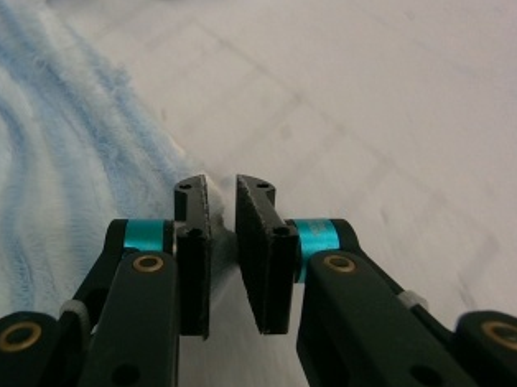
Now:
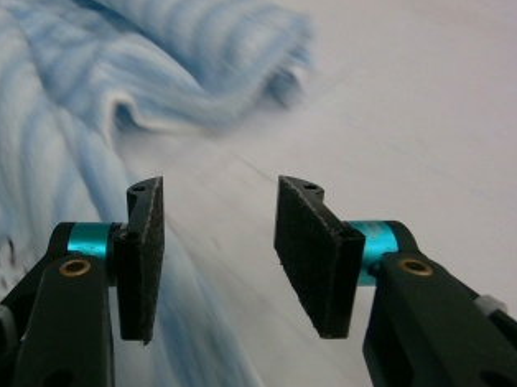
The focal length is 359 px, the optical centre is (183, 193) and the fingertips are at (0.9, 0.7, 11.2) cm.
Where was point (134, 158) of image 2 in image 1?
[73, 20]
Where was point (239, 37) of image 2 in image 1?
out of view
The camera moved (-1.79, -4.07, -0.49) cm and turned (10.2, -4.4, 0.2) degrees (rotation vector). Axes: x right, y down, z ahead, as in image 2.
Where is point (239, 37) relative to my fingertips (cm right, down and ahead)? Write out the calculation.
In image 1: out of view, so can't triangulate
Depth: about 19.9 cm
Right of the camera = (x - centre x) * depth / focal length = (239 - 183) * 19.9 / 359 = 3.1 cm
Down from the camera = (y - centre y) * depth / focal length = (37 - 193) * 19.9 / 359 = -8.6 cm
From the fingertips = (right, down, depth) - fingertips = (3.1, -8.6, 19.9) - (0.9, 0.7, 11.2) = (2.2, -9.3, 8.7) cm
Would the fingertips close on that exact spot? no
